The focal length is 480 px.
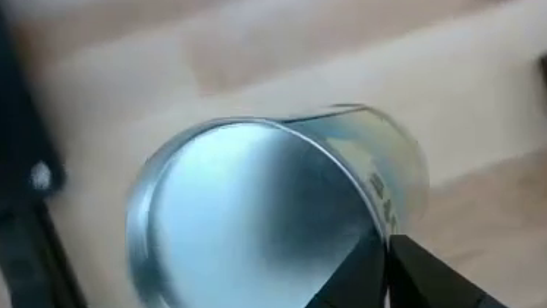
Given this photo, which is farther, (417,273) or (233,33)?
(233,33)

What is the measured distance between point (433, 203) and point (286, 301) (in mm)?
175

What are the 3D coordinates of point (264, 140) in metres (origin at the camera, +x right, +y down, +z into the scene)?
(-0.002, -0.003, 0.122)

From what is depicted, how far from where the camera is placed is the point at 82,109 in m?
0.28

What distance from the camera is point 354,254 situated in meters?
0.09

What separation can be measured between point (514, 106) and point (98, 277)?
26.0 centimetres

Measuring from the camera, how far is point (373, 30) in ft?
0.89

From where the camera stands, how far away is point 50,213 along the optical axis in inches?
10.99

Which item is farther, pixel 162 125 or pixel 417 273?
pixel 162 125

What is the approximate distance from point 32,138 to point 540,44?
0.932 ft

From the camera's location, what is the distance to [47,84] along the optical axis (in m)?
0.28

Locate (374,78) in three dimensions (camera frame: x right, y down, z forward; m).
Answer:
(0.059, -0.044, 0.271)

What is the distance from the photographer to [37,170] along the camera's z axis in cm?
25.5

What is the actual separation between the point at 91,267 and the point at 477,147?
0.762 feet

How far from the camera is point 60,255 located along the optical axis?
0.909 ft

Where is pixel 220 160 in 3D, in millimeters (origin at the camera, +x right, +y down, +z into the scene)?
(-13, 2, 125)

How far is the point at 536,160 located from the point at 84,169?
0.26 meters

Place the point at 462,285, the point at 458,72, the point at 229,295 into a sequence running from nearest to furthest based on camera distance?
the point at 462,285, the point at 229,295, the point at 458,72

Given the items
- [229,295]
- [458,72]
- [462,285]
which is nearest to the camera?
[462,285]

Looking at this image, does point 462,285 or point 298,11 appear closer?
point 462,285

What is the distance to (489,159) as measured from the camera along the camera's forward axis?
27.0cm

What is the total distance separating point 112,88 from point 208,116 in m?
0.05

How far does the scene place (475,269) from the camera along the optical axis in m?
0.27
